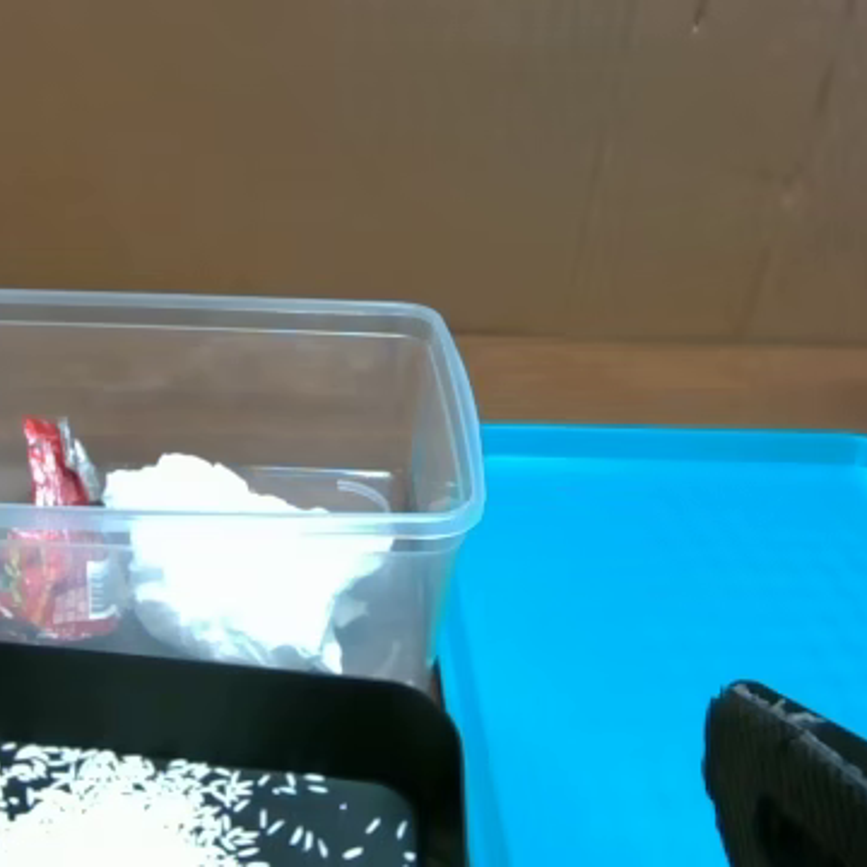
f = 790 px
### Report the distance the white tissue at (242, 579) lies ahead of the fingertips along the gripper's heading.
13.9 cm

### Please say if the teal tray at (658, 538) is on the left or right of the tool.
right

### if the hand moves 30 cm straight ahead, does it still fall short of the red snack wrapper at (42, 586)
no

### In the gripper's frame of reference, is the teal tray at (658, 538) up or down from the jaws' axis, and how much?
14.9 cm down

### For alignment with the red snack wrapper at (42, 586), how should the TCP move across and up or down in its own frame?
9.8 cm left, 8.6 cm down

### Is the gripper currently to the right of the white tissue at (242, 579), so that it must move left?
yes

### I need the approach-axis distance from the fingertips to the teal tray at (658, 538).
26.3 cm

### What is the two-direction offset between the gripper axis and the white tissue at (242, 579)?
3.1 cm left, 8.3 cm down

